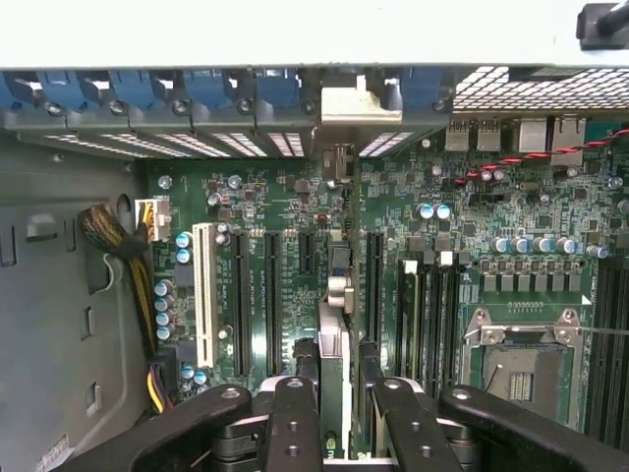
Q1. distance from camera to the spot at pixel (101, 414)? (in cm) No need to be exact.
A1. Approximately 19 cm.

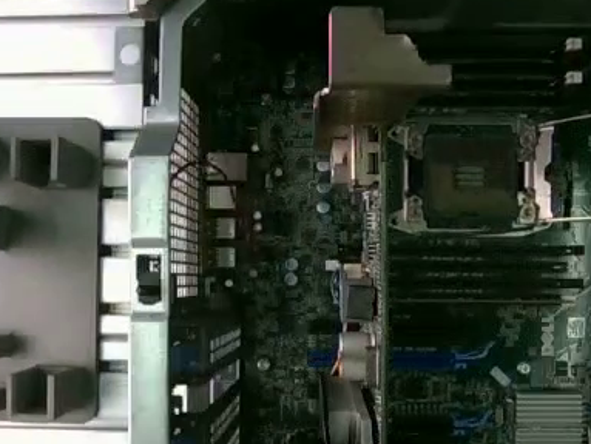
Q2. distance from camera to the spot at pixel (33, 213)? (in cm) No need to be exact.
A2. Approximately 42 cm.

